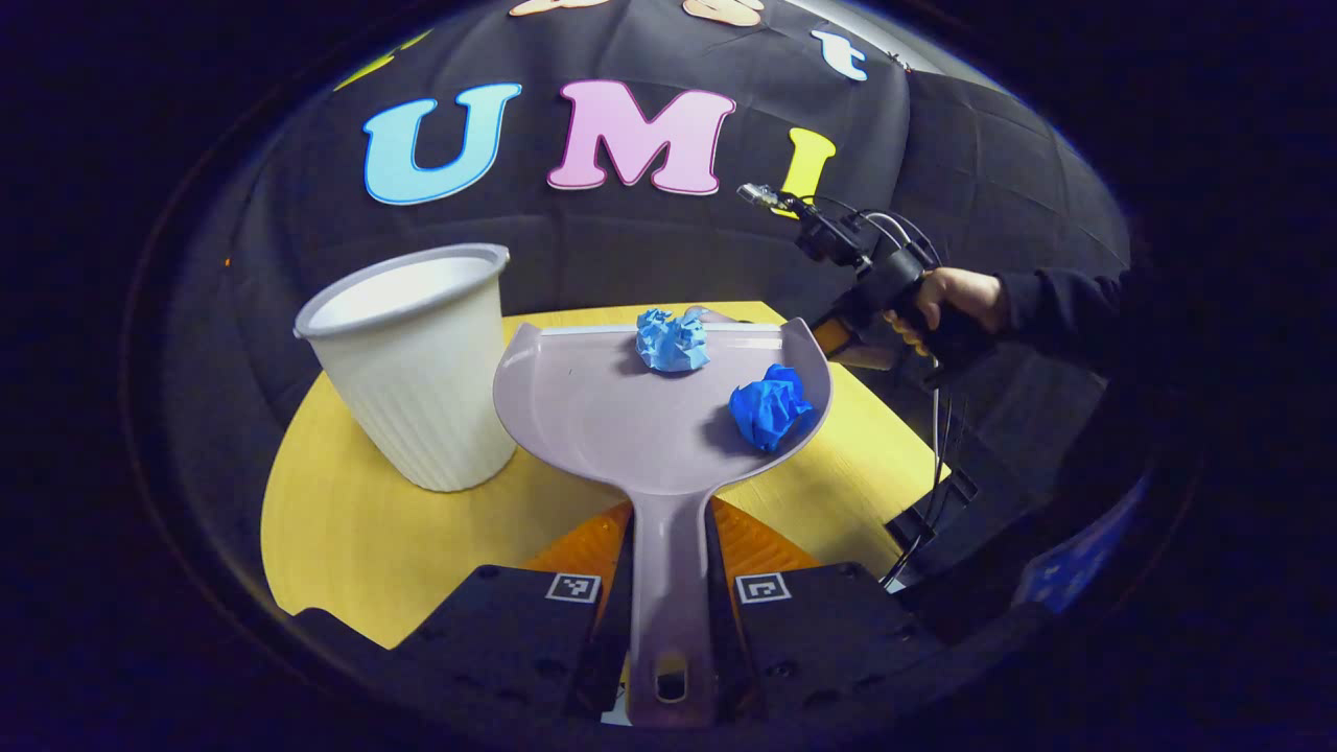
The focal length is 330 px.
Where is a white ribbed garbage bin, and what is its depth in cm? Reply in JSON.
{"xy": [418, 356], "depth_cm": 15.4}
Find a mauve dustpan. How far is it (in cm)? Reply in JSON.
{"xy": [627, 407], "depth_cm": 17.8}
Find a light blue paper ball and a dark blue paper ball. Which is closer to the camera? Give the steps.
Light blue paper ball: pixel (671, 341), depth ~ 18.6 cm
Dark blue paper ball: pixel (771, 405), depth ~ 15.4 cm
Compare the depths: 15.4 < 18.6
Closer to the camera: dark blue paper ball
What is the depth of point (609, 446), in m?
0.17
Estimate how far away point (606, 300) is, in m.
0.61
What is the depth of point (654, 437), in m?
0.17
